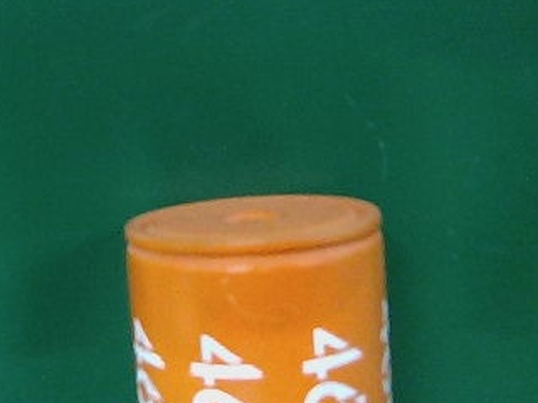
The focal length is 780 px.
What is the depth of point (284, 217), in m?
0.139
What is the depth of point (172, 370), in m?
0.129
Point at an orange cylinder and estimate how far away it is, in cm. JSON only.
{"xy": [261, 333], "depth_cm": 12.3}
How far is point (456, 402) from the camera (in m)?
0.165
